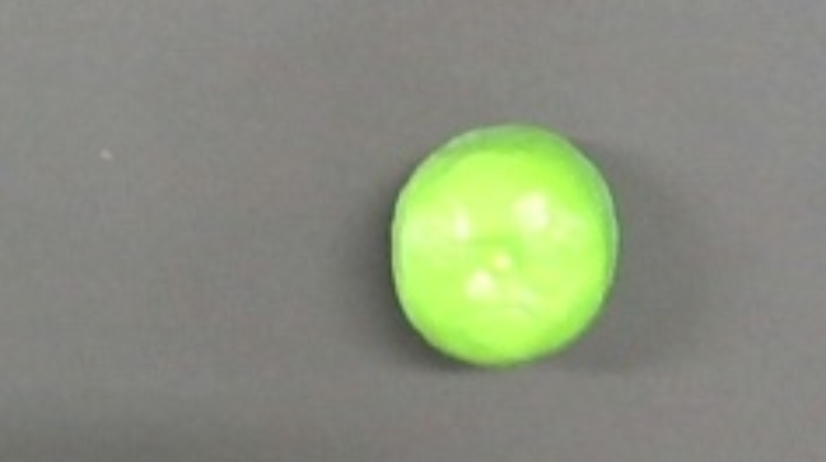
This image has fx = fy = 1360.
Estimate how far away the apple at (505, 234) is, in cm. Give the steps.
Actual size ≈ 7.6 cm
Opposite edges: (505, 127), (505, 369)
Apparent size = 369 − 127 = 242 px
Distance from the camera = focal length × actual size / apparent size = 1360 × 7.6 / 242 = 42.7 cm
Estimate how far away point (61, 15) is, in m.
0.473
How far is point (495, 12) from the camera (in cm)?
46.8
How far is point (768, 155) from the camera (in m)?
0.472
